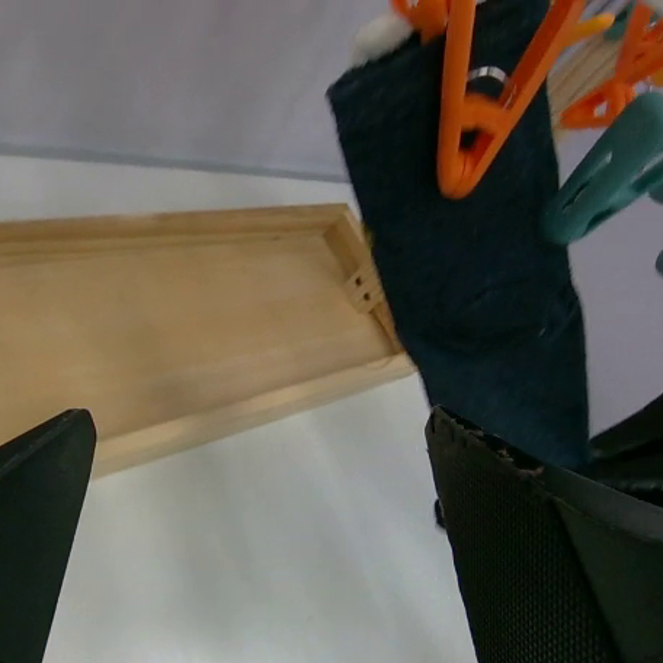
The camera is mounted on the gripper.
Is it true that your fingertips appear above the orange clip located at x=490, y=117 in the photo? No
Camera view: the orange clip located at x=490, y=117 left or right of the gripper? Right
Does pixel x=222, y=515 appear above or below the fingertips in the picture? Below
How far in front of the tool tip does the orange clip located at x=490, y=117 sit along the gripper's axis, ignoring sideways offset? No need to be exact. 0.09 m
